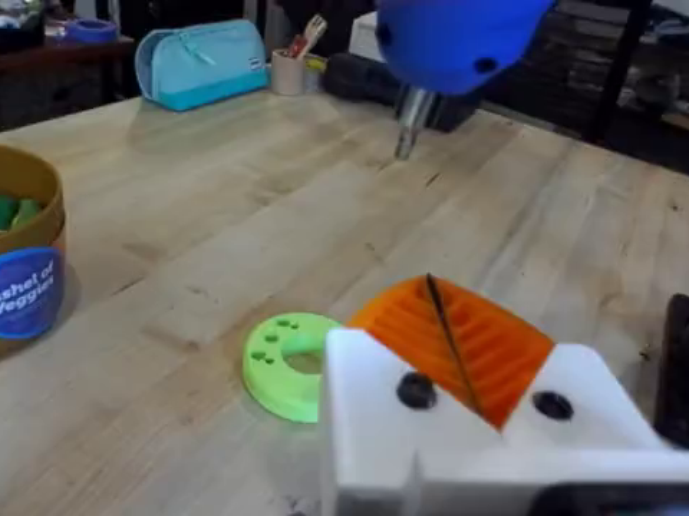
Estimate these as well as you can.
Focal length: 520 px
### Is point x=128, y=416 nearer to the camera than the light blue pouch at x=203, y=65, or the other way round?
Point x=128, y=416.

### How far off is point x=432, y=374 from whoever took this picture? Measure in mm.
96 mm.

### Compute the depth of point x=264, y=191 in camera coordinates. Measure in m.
0.567 m.

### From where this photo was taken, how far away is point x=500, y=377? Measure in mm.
98 mm.

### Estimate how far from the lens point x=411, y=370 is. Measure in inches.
3.7 in.

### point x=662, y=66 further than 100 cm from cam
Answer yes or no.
Yes.

